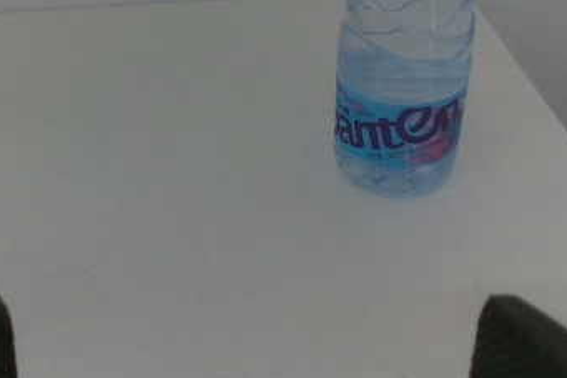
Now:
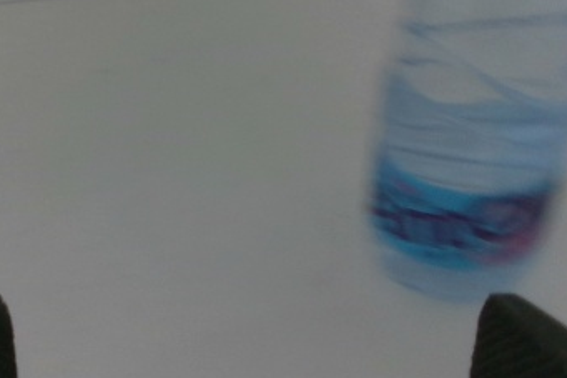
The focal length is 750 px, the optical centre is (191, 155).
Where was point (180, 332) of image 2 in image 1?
[198, 214]
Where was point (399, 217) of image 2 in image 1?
[351, 129]
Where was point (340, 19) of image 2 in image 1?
[320, 25]
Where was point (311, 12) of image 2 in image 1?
[298, 20]
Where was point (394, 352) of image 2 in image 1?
[349, 222]
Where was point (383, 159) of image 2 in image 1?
[338, 87]
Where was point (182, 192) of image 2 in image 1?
[198, 134]
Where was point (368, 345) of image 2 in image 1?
[331, 219]
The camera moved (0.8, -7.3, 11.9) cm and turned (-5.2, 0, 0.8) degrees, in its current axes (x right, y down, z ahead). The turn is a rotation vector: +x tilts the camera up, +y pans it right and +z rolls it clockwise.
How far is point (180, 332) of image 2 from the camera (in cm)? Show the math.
In image 1: (198, 214)
Lens distortion: small
Without the rotation = (198, 214) rotated by (5.2, 0, -0.8) degrees = (198, 146)
Parallax in y = 146 - 332 = -186 px
Pixels from centre = 146 - 155 = -9 px
Depth = (focal length · move down - pixels from centre · move ahead) / parallax = (750 · (-7.3) - (-9) · 11.9) / (-186) = (-5475 - (-107.1)) / (-186) = -5367.9 / (-186) = 28.9 cm
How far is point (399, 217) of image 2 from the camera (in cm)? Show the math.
In image 1: (351, 129)
Lens distortion: small
Without the rotation = (351, 129) rotated by (5.2, 0, -0.8) degrees = (351, 58)
Parallax in y = 58 - 217 = -159 px
Pixels from centre = 58 - 155 = -97 px
Depth = (focal length · move down - pixels from centre · move ahead) / parallax = (750 · (-7.3) - (-97) · 11.9) / (-159) = (-5475 - (-1154.3)) / (-159) = -4320.7 / (-159) = 27.2 cm
